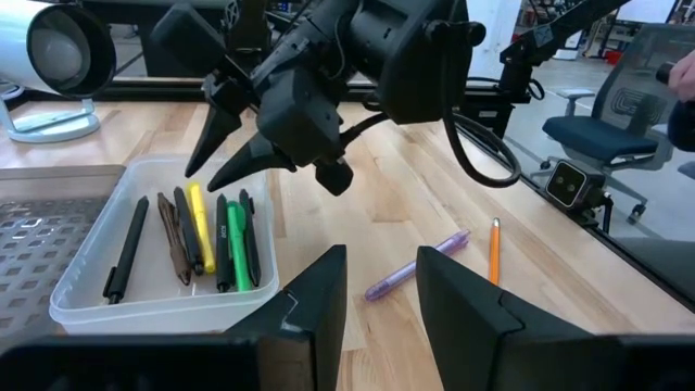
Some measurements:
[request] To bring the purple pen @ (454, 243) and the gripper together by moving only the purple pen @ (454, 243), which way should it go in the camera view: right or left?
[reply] left
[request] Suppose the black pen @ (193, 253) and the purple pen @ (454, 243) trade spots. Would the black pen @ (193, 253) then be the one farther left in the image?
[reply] no
